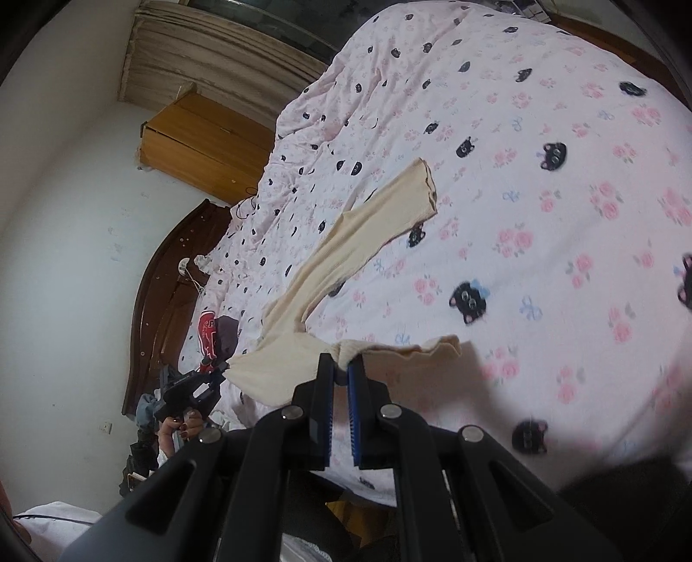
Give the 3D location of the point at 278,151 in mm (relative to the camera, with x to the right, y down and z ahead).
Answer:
(-255, -596, 1007)

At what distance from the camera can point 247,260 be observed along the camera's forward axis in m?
1.24

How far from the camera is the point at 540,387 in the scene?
120mm

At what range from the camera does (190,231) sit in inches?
72.64

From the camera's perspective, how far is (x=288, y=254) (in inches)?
27.23

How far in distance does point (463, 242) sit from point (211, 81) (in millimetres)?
2533

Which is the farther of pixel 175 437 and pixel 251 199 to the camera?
pixel 251 199

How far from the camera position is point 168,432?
358 mm

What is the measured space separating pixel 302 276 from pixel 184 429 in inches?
14.05

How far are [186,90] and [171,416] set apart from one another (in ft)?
8.56

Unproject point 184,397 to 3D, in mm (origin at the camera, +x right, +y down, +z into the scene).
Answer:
(-290, 199, 412)

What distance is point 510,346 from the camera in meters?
0.15

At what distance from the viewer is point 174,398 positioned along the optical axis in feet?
1.29

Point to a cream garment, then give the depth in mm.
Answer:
(346, 242), 421 mm

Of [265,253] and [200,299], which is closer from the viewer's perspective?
[265,253]

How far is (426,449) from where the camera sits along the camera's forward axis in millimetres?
61

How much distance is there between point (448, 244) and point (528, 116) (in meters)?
0.17

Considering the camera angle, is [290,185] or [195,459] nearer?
[195,459]

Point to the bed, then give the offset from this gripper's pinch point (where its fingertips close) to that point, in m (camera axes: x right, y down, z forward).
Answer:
(562, 216), offset (0.157, -0.089, 0.003)
